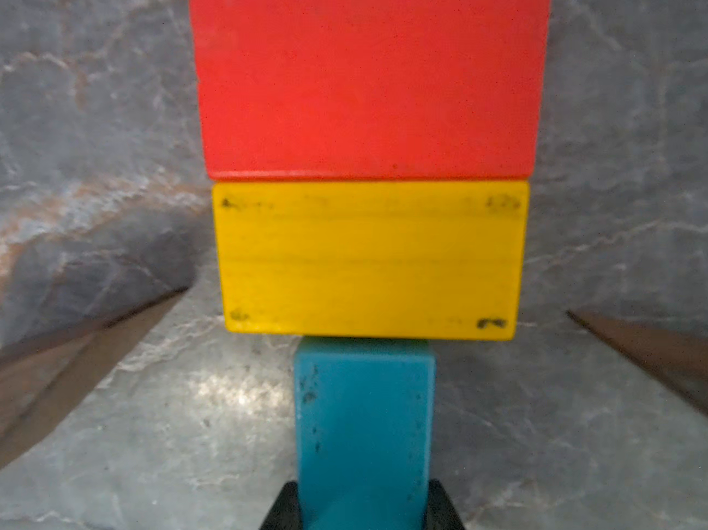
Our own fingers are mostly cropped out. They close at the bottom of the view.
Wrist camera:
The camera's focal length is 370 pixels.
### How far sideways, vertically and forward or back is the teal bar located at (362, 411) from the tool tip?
0.1 centimetres to the right, 3.5 centimetres up, 0.5 centimetres back.

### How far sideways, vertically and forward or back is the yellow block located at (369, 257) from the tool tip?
0.2 centimetres to the right, 6.3 centimetres up, 0.4 centimetres forward.

